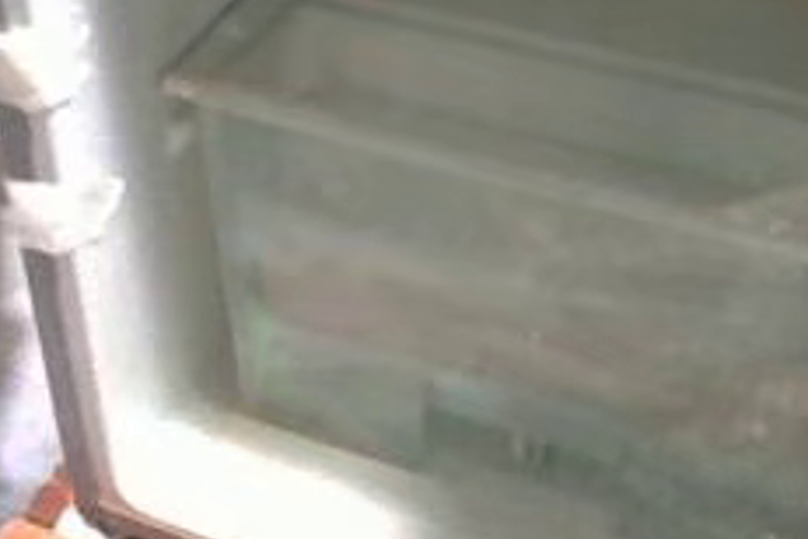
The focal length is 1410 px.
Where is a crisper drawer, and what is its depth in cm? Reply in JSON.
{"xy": [557, 267], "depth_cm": 64.4}
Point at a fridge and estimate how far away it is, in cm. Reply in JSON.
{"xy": [505, 57], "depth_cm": 73.0}
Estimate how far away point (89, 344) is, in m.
0.692
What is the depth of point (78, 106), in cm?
61.1
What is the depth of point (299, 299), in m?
0.733
